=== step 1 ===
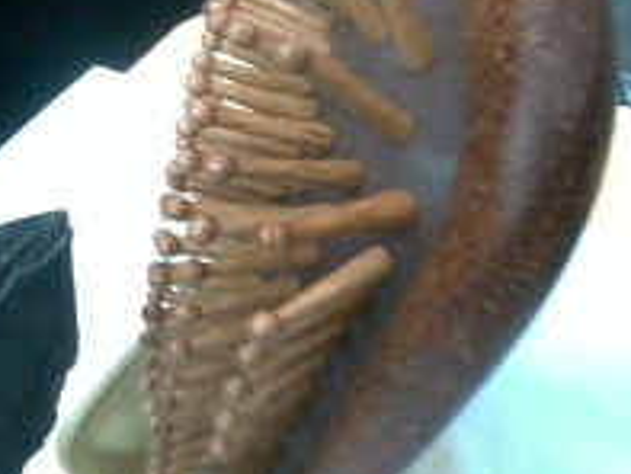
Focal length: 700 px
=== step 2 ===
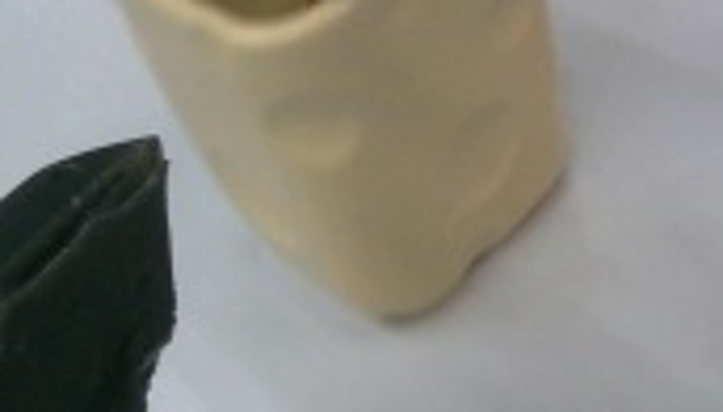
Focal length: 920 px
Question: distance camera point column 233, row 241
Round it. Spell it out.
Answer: twenty-nine centimetres

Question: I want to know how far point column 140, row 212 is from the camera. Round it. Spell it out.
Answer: nine centimetres

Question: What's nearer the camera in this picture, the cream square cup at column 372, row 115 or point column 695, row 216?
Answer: the cream square cup at column 372, row 115

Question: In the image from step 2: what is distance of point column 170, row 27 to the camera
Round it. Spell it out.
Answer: nineteen centimetres

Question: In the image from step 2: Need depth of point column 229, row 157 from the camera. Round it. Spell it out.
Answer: twenty-three centimetres

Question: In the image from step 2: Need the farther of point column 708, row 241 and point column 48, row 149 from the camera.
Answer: point column 48, row 149

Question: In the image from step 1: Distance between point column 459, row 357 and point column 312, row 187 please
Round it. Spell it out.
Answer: three centimetres

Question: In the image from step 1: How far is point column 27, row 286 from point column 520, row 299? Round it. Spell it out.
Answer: five centimetres

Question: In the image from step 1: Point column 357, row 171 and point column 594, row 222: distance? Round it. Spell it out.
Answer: twenty-four centimetres

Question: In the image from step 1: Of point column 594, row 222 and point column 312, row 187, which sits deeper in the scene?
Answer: point column 594, row 222

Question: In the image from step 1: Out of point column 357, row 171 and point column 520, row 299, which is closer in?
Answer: point column 520, row 299

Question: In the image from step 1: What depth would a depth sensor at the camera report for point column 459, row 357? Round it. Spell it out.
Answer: eight centimetres

